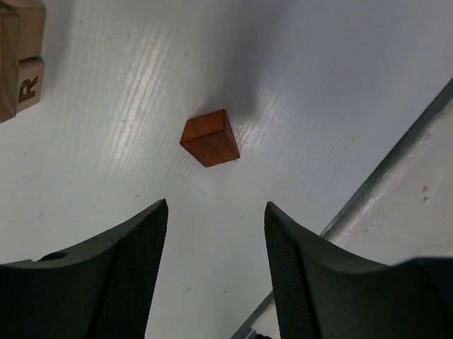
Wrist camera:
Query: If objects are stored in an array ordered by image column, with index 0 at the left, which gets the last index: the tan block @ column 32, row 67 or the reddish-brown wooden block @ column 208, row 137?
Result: The reddish-brown wooden block.
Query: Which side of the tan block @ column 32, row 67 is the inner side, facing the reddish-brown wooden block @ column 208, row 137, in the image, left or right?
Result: Right.
